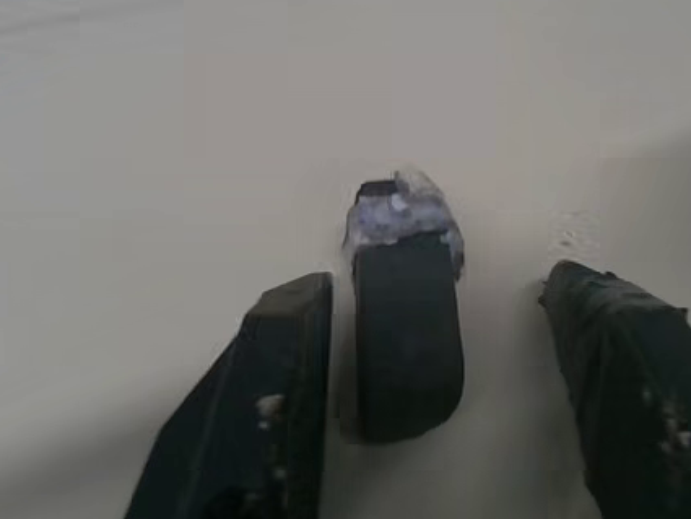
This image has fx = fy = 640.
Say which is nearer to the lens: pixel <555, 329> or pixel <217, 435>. pixel <217, 435>
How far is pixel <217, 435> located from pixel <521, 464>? about 4.6 cm
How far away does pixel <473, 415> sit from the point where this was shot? about 9.6 cm
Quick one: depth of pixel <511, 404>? about 9.7 cm
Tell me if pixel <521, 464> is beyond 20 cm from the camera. no
